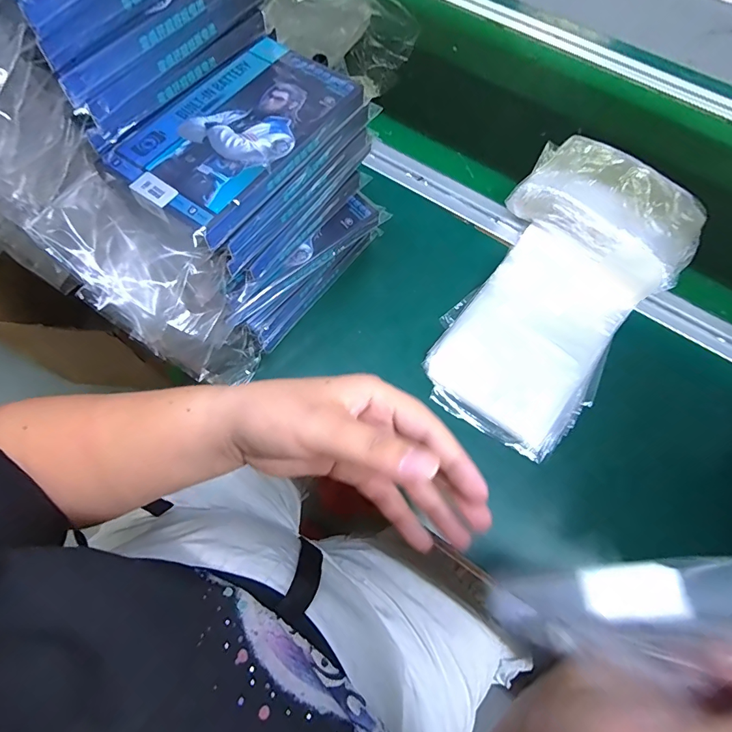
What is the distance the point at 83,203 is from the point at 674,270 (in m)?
0.486

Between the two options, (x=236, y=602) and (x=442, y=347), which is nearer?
(x=236, y=602)

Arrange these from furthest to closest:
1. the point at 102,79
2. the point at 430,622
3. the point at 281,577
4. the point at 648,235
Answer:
the point at 430,622, the point at 648,235, the point at 281,577, the point at 102,79

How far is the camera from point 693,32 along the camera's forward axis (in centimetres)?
26.6

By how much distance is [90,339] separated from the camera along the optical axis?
32.72 inches

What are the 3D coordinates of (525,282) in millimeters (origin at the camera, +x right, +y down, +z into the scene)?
(159, -83, 408)

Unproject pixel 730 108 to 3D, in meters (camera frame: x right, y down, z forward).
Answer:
(0.479, -0.338, 0.539)

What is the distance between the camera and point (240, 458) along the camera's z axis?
0.759 ft

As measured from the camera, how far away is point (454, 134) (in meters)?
0.602

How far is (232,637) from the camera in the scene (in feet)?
0.675

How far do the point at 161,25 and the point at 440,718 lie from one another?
589 millimetres

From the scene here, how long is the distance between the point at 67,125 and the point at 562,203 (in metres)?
0.403

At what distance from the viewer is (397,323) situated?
40.8 cm

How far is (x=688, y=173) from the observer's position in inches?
20.92

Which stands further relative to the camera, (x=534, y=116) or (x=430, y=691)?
(x=534, y=116)

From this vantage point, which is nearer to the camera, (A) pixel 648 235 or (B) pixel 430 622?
(A) pixel 648 235

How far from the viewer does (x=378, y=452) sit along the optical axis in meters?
0.180

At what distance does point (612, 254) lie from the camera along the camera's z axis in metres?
0.399

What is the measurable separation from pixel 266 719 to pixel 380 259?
0.370m

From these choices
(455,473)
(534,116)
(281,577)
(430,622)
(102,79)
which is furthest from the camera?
(534,116)

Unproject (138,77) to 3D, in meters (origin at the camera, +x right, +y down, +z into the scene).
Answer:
(-0.142, -0.180, 0.257)

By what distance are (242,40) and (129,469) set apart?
31.7 cm

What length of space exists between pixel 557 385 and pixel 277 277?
0.870 ft
